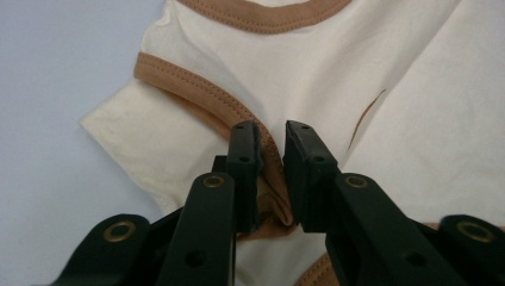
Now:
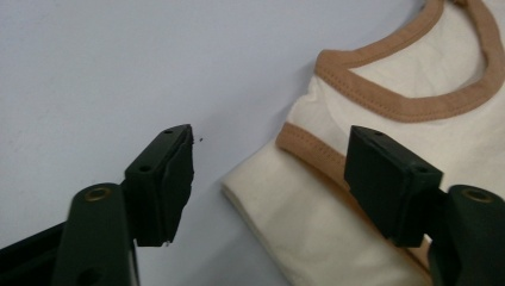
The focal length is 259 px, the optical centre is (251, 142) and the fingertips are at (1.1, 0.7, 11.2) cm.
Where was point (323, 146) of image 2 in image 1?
[175, 69]
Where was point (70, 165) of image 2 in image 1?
out of view
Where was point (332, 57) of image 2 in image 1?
out of view
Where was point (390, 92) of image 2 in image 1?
[246, 2]
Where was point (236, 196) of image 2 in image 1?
[94, 133]
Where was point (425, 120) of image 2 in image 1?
[291, 29]
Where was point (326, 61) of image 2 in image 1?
out of view
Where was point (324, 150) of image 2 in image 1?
[177, 74]
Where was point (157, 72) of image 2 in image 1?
out of view
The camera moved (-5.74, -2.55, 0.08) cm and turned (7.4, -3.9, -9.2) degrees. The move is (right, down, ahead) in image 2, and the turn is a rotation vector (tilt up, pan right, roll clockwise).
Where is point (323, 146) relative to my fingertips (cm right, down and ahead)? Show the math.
In image 1: (175, 69)
Lens distortion: small
Corrected for the turn = (175, 69) rotated by (-7.4, 3.9, 9.2) degrees = (205, 96)
Disparity in x = 205 - 323 = -118 px
Pixels from centre = 205 - 251 = -46 px
Depth = (focal length * move right - pixels from centre * move ahead) / disparity = (259 * (-5.74) - (-46) * 0.08) / (-118) = (-1486.66 - (-3.68)) / (-118) = -1482.98 / (-118) = 12.6 cm
Right of the camera = (x - centre x) * depth / focal length = (323 - 251) * 12.6 / 259 = 3.5 cm
Down from the camera = (y - centre y) * depth / focal length = (146 - 142) * 12.6 / 259 = 0.2 cm
From the fingertips = (right, down, depth) - fingertips = (3.5, 0.2, 12.6) - (1.1, 0.7, 11.2) = (2.4, -0.5, 1.4) cm
Would closing now pinch that exact spot? maybe
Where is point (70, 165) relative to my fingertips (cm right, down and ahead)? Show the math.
In image 1: out of view, so can't triangulate
Depth: about 12.7 cm
Right of the camera = (x - centre x) * depth / focal length = (70 - 251) * 12.7 / 259 = -8.9 cm
Down from the camera = (y - centre y) * depth / focal length = (165 - 142) * 12.7 / 259 = 1.1 cm
From the fingertips = (right, down, depth) - fingertips = (-8.9, 1.1, 12.7) - (1.1, 0.7, 11.2) = (-10.0, 0.4, 1.5) cm
Would closing now pinch that exact spot? no
